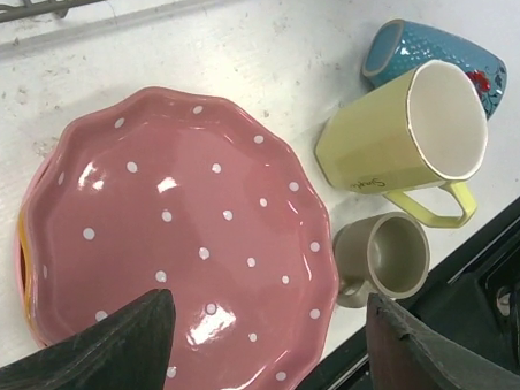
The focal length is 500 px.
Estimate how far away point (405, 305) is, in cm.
46.4
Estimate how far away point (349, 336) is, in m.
0.417
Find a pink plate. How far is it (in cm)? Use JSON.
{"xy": [175, 204], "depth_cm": 29.0}
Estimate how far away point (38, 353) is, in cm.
9.5
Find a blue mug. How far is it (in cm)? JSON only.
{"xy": [408, 43], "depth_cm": 39.6}
